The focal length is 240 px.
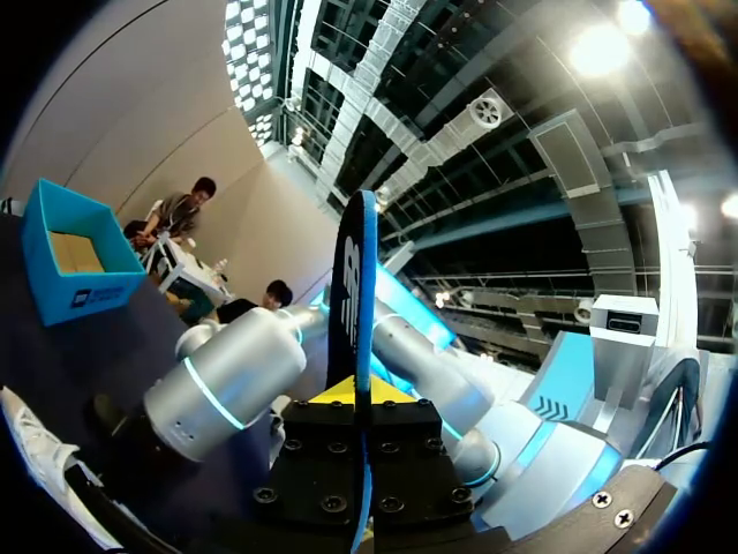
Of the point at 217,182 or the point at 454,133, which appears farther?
the point at 454,133

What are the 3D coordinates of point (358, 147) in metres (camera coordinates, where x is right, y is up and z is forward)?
(-0.244, 3.741, 6.007)

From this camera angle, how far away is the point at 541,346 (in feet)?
18.549

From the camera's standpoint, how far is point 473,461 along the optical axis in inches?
13.14

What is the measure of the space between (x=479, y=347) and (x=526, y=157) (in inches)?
246.46

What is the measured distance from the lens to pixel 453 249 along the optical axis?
21.559 feet

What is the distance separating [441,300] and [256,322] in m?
8.423

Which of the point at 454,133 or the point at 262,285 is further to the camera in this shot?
the point at 454,133

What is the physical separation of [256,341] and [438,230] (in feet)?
22.323

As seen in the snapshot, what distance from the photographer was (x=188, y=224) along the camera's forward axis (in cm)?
174.5

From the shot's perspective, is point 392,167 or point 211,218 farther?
point 392,167

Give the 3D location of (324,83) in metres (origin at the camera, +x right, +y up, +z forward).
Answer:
(-1.074, 5.055, 4.609)

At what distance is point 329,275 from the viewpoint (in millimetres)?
2227

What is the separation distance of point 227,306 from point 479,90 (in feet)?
15.319

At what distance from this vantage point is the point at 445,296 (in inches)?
311.69

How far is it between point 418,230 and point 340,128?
3.703m

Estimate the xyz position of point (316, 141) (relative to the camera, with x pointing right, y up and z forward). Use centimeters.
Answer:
(-156.6, 439.5, 657.7)

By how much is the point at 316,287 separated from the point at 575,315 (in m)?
6.055

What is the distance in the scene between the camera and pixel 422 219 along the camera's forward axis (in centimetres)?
667.1

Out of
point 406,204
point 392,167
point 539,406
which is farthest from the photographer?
point 406,204

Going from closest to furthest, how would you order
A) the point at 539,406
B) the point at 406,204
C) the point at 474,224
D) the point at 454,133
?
the point at 539,406
the point at 454,133
the point at 474,224
the point at 406,204

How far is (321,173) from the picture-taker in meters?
7.364

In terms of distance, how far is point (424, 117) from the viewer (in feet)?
13.135
